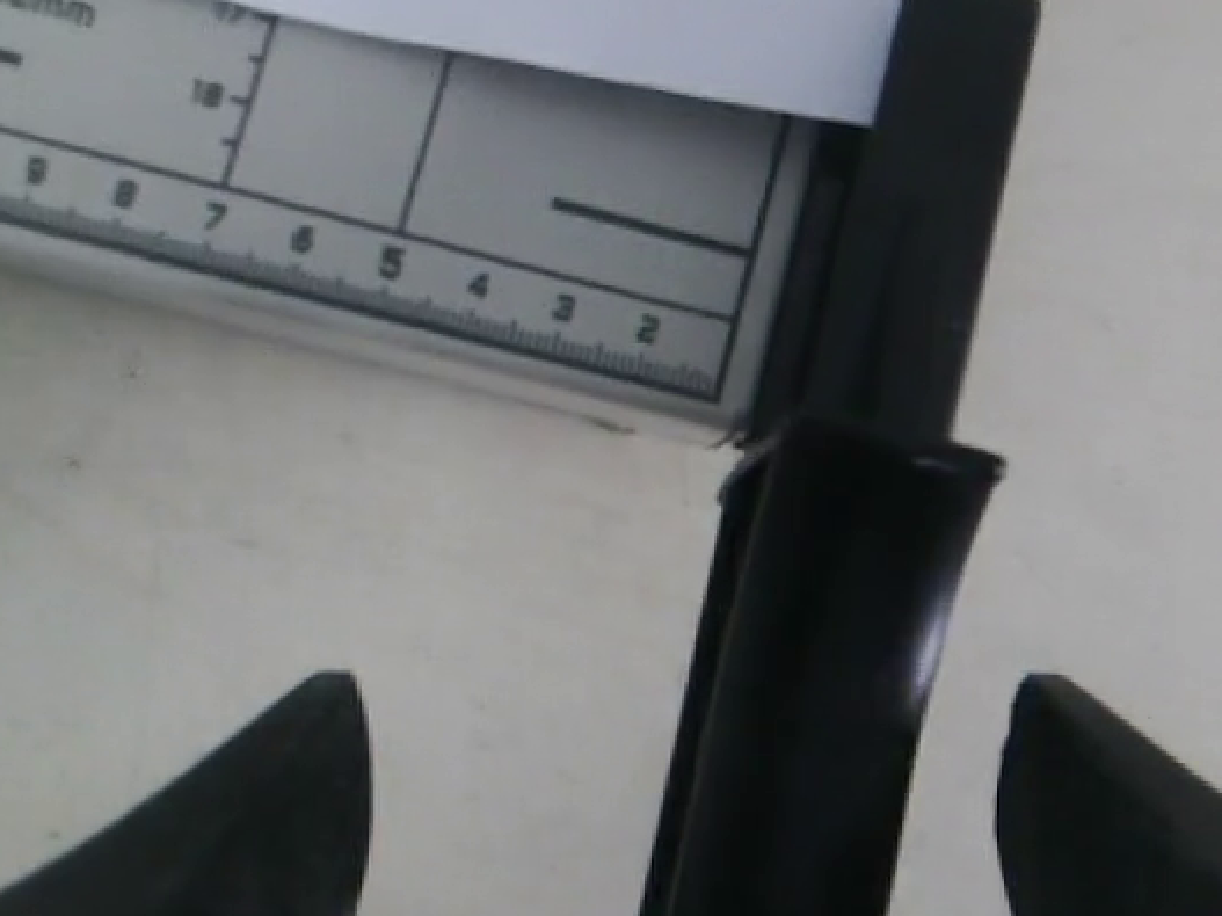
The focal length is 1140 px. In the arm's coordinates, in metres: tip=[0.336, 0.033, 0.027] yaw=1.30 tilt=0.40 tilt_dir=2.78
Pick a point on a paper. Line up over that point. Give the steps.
Paper: pixel (752, 22)
Spot straight below the gripper: (691, 758)
Offset right in the picture ≈ 0.006 m
Offset up in the picture ≈ 0.082 m
Picture right, in the arm's axes = (cos(yaw), sin(yaw)) = (cos(1.30), sin(1.30)) = (0.267, 0.964)
Picture up, in the arm's axes = (-sin(yaw), cos(yaw)) = (-0.964, 0.267)
Move = offset right × picture right + offset up × picture up = 0.006 × (0.267, 0.964) + 0.082 × (-0.964, 0.267) = (-0.077, 0.028) m
Goal = tip + move = (0.336, 0.033) + (-0.077, 0.028) = (0.259, 0.061) m
Length of the move = √((-0.077)² + 0.028²) = 0.082 m
Already lined up (within 0.02 m)? 0.082 ≥ 0.02, so no
